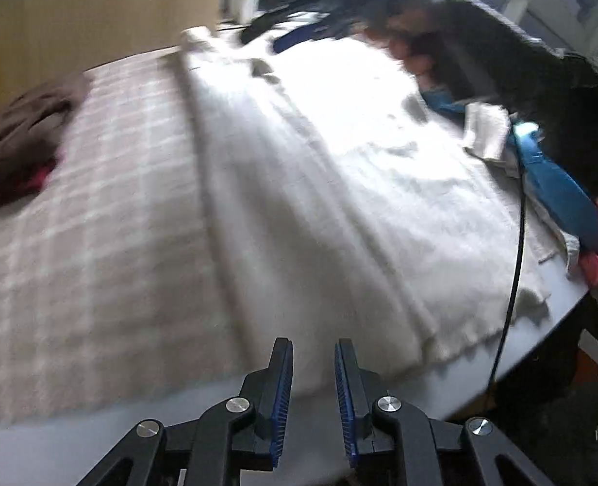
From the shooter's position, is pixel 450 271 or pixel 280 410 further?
pixel 450 271

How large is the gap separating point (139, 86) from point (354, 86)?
285mm

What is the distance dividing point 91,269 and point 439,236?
268 mm

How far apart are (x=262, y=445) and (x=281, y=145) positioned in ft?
0.793

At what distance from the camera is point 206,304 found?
0.172 metres

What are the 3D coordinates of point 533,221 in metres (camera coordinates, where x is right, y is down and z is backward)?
(0.272, -0.031, -0.269)

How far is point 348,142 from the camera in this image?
0.279 m

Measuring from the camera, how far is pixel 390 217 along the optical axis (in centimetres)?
22.9

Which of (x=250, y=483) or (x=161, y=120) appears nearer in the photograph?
(x=250, y=483)

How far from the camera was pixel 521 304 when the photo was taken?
20.4 centimetres

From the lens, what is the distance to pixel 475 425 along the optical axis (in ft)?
0.191

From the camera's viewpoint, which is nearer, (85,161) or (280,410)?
(280,410)

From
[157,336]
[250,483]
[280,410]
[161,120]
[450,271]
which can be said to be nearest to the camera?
[280,410]

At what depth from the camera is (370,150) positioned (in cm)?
27.7

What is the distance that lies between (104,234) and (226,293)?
0.109 metres

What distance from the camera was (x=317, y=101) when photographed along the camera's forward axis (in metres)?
0.318

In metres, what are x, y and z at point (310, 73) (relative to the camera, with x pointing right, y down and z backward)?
(0.012, -0.234, -0.364)

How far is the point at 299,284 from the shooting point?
18.7 cm

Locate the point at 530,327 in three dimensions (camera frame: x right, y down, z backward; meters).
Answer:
(0.199, 0.070, -0.192)

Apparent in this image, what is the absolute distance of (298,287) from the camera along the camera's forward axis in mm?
186

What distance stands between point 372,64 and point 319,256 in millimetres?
399

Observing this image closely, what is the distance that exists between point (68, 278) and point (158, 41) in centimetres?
48.3

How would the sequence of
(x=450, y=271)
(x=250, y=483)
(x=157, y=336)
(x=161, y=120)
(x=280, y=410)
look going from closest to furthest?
(x=280, y=410)
(x=250, y=483)
(x=157, y=336)
(x=450, y=271)
(x=161, y=120)
